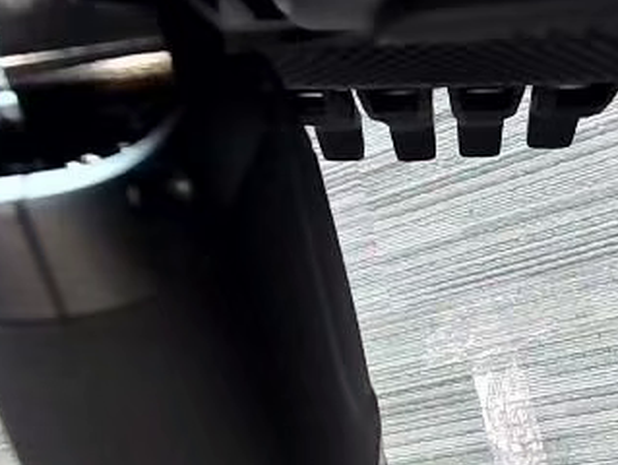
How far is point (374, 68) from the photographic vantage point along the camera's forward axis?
68 mm

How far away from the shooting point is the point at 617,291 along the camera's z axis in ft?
1.589

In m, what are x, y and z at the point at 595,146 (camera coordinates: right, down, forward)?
(0.262, -0.080, 0.496)

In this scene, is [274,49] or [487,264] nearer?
[274,49]

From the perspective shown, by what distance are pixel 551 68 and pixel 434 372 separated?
53.8 cm

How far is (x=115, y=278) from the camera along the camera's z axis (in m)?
0.049

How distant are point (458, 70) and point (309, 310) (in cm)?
3.4

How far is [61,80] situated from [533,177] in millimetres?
527

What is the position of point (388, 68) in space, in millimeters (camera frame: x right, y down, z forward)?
(9, -19, 68)

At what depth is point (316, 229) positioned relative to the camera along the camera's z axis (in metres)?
0.069

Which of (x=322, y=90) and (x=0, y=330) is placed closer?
(x=0, y=330)

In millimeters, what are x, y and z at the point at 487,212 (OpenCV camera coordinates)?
(174, -20, 547)

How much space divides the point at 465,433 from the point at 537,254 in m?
0.190

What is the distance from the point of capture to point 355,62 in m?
0.066

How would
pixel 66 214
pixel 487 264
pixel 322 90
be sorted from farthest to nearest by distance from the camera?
pixel 487 264, pixel 322 90, pixel 66 214

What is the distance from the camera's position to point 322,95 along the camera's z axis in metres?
0.081

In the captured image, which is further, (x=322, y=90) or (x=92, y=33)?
(x=322, y=90)

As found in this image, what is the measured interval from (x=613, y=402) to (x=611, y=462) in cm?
5.4

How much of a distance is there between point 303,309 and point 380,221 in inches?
21.51

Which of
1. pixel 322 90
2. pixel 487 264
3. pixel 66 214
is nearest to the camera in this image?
pixel 66 214

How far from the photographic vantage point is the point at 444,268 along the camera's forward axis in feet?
1.862

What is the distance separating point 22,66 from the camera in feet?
0.178

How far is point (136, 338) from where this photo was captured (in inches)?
1.97
